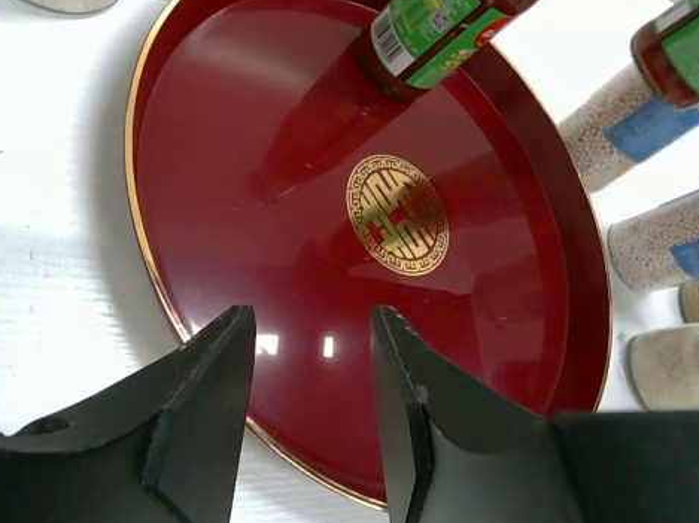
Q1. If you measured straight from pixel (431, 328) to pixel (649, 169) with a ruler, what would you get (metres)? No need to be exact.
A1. Around 0.33 m

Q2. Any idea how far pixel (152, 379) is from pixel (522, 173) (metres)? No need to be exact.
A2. Around 0.35 m

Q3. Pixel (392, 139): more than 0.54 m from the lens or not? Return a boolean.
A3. False

